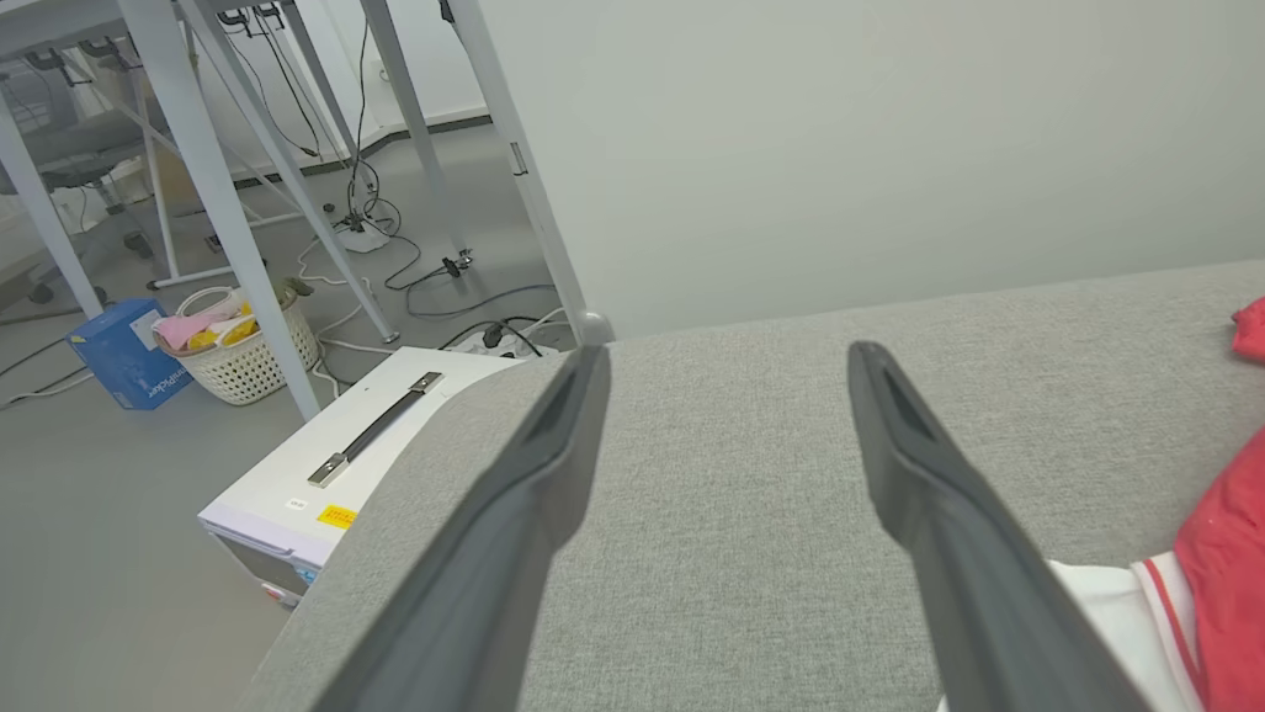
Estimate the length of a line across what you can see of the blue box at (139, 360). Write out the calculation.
Physical size ≈ 21.9 cm
Opposite edges: (105, 310), (166, 399)
Apparent size = √((166 - 105)² + (399 - 310)²) = 108 px
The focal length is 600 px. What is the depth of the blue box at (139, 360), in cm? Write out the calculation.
Distance from the camera = focal length · physical size / apparent size = 600 · 21.9 / 108 = 121.7 cm
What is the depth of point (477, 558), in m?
0.067
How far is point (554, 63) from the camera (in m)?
0.565
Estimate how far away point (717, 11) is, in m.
0.520
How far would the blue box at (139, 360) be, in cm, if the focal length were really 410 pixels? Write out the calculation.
Distance from the camera = focal length · physical size / apparent size = 410 · 21.9 / 108 = 83.1 cm
